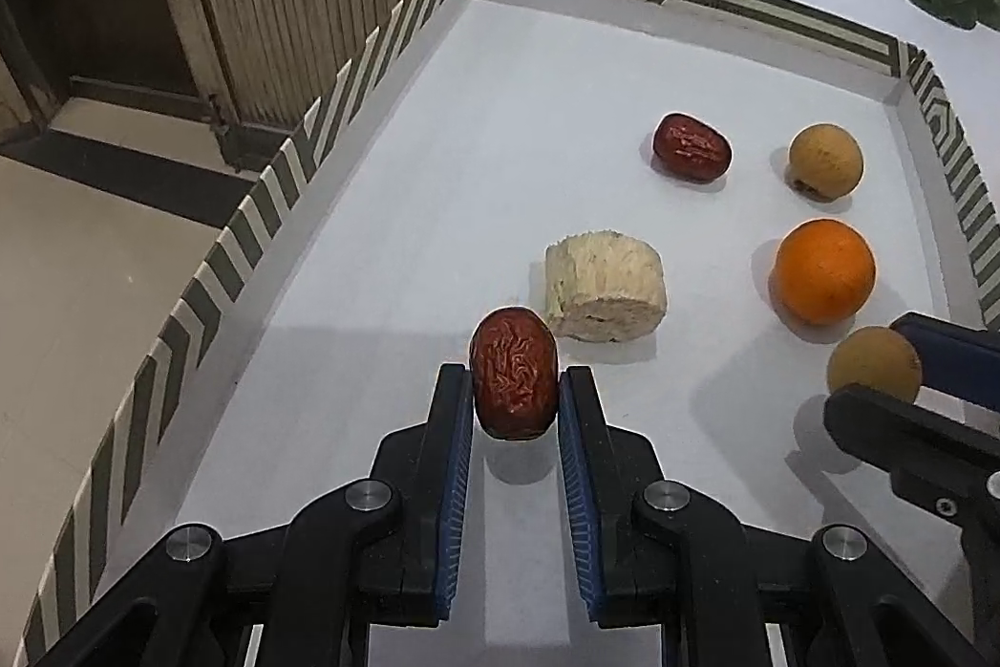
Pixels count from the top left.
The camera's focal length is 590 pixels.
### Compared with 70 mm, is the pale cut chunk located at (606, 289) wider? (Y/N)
N

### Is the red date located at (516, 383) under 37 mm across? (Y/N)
Y

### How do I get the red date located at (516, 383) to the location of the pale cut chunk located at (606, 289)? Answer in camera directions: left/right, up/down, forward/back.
right: 21 mm, up: 17 mm, forward: 22 mm

